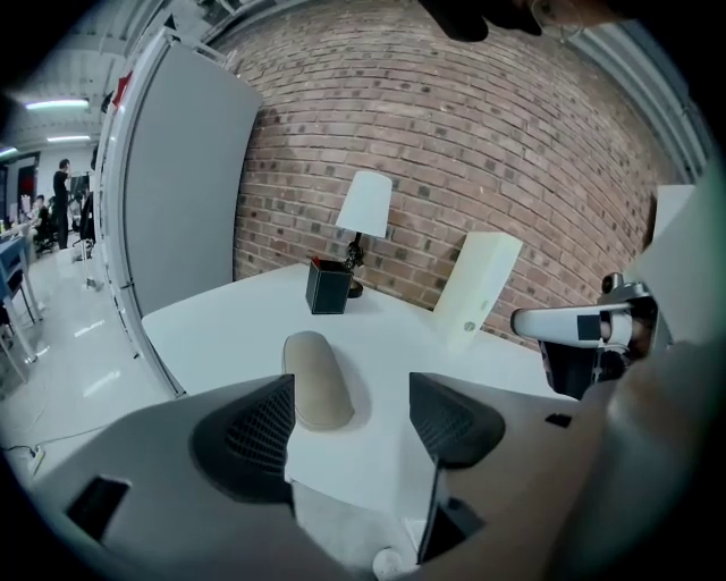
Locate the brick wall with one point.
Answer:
(477, 137)

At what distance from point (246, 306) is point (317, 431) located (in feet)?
1.034

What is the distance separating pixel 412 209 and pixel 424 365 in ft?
1.674

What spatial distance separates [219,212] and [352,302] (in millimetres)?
724

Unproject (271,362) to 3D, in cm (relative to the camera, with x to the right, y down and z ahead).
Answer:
(-15.1, 12.1, 25.3)

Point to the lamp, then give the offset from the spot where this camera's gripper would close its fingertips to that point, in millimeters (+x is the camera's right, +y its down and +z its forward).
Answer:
(366,209), offset (5, -282, 346)

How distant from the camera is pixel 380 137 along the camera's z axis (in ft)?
1.660

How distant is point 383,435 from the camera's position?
0.635ft

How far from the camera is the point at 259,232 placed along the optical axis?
2.479 ft

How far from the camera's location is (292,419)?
82mm

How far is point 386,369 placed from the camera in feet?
1.034

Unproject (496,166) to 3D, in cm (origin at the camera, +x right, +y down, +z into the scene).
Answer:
(47.7, -44.1, 43.3)

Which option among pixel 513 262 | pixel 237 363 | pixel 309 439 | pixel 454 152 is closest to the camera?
pixel 309 439

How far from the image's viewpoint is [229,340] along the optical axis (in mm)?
257

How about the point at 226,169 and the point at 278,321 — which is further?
the point at 226,169

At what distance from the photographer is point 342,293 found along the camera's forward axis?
16.53 inches

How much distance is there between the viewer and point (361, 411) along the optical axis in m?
0.222

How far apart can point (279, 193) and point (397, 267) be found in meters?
0.619

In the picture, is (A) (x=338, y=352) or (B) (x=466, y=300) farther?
(B) (x=466, y=300)
